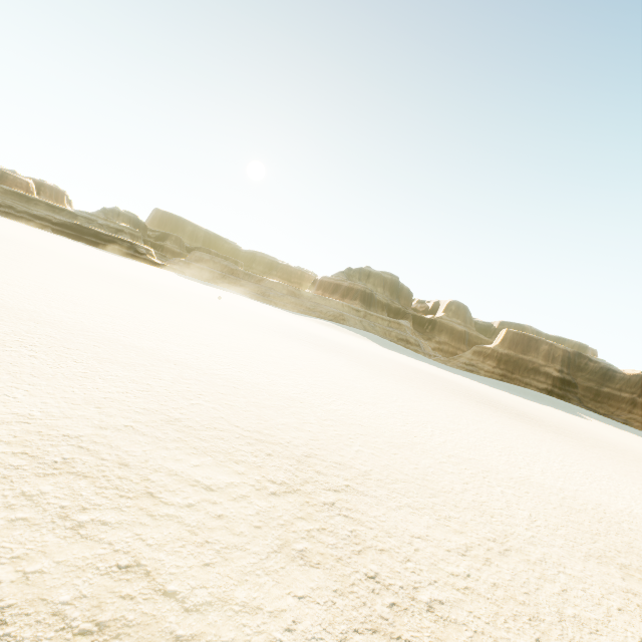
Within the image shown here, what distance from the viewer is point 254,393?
8.79 m

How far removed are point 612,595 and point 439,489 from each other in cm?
274

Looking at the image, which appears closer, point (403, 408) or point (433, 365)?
point (403, 408)

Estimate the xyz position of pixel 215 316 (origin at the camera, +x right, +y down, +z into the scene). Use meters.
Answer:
(-7.81, -0.33, 23.70)

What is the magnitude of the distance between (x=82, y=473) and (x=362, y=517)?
3704 mm

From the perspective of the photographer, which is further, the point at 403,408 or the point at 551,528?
the point at 403,408

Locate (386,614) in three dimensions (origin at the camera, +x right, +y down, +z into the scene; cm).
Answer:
(66, 294, 322)

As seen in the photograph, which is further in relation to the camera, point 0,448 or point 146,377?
point 146,377

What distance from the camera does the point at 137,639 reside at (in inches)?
91.0

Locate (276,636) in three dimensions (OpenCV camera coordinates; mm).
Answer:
(-369, 2609, 2654)

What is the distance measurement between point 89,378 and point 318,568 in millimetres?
5519

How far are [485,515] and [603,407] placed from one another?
95.1 meters

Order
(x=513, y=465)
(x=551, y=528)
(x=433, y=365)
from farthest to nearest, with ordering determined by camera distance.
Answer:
(x=433, y=365) > (x=513, y=465) > (x=551, y=528)

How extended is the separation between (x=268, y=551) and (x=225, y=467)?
1.59 metres

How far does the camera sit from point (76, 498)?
3.36 m

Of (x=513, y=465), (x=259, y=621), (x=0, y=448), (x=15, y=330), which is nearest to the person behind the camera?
(x=259, y=621)

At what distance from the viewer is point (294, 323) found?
1954 inches

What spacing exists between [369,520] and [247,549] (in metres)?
2.04

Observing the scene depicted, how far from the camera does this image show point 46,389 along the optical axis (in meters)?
5.33

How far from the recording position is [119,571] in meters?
2.75

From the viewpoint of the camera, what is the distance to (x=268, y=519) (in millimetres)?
4020

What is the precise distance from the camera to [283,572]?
3.31 meters

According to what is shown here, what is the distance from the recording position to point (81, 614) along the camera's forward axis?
2.35m
